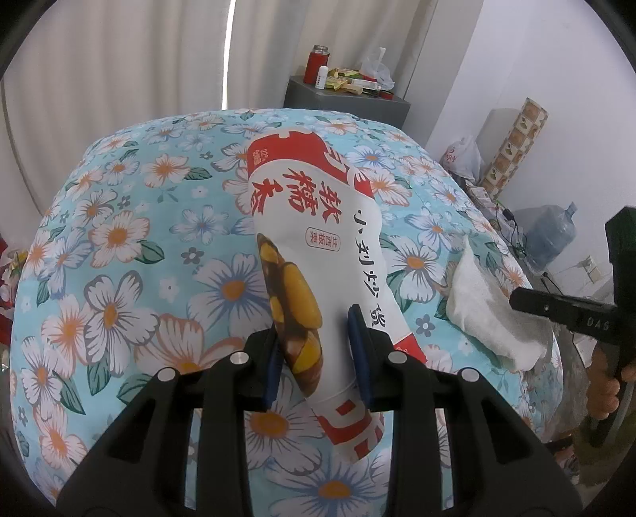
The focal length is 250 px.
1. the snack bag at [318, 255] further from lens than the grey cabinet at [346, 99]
nope
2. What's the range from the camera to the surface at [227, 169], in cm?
Depth: 23.7 cm.
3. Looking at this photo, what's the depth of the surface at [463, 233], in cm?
Depth: 26.7 cm.
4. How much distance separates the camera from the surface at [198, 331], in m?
I'd say 0.134 m.
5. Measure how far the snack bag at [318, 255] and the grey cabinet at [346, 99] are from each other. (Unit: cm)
Close to 94.5 cm.
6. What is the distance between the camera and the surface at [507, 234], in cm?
110.0 cm from the camera.
